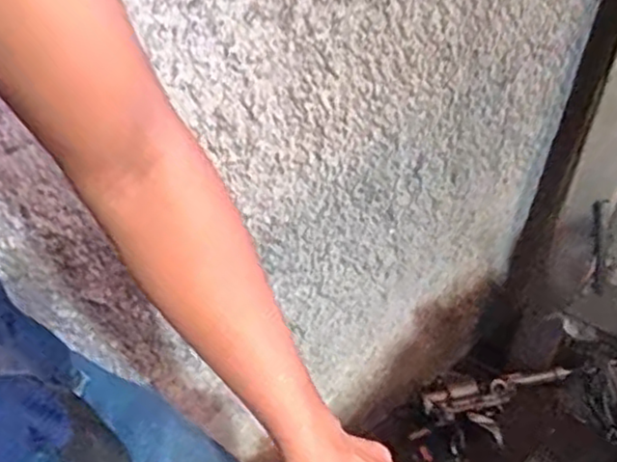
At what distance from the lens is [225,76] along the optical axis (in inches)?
36.00

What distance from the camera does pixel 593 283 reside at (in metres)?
1.351

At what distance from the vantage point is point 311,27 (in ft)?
3.178

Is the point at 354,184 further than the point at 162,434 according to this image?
Yes

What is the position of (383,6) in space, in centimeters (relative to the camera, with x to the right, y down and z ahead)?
(11.2, -30.7, 103.0)

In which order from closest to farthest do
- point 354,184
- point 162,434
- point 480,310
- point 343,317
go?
point 162,434, point 354,184, point 343,317, point 480,310

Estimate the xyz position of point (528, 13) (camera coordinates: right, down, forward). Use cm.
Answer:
(39.4, -37.4, 126.2)

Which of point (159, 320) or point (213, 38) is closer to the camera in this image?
point (213, 38)

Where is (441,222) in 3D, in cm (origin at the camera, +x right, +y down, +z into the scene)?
(26.3, -1.0, 133.7)

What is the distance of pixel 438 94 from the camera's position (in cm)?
118.0

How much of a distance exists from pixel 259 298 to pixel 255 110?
557 millimetres

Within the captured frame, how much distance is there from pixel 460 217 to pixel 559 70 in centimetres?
34.4

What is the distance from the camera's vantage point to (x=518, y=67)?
4.261 ft

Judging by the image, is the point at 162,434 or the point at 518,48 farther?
the point at 518,48

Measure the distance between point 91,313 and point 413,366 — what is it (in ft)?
2.567

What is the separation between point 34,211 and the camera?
814 mm

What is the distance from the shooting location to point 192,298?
17.04 inches

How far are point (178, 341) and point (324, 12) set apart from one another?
0.499 m

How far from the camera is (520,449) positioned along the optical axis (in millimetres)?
1349

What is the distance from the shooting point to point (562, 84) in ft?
4.602

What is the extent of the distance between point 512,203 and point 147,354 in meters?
0.851

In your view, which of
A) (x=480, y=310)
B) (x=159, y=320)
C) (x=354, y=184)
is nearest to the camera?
(x=159, y=320)

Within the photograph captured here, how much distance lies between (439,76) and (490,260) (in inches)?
19.46
